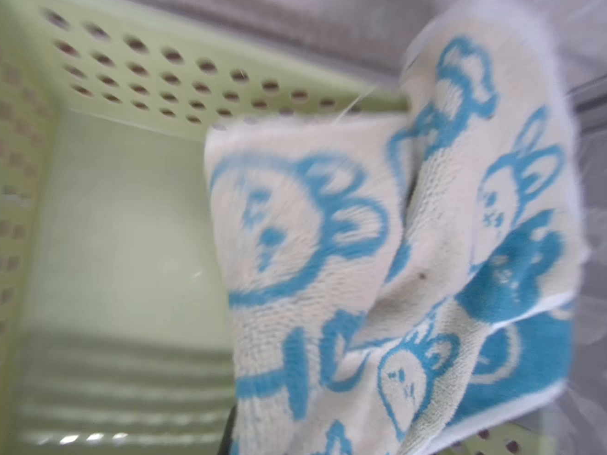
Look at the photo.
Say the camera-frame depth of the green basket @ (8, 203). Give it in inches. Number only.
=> 4.8
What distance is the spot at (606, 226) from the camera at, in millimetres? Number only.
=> 327
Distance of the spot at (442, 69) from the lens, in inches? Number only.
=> 5.7
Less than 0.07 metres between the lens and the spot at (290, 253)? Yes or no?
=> No
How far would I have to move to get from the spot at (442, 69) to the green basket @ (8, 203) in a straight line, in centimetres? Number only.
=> 19.7
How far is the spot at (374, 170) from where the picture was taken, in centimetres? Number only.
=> 12.1
